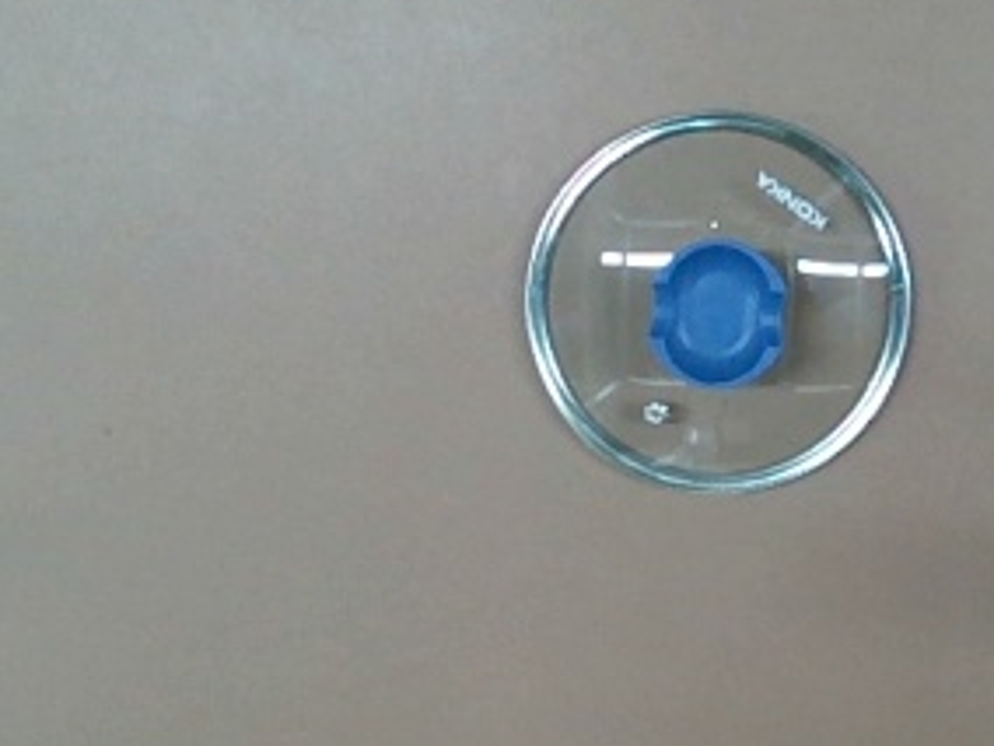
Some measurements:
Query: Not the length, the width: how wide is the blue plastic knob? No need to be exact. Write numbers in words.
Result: five centimetres
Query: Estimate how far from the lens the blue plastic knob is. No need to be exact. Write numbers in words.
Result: fifty-six centimetres
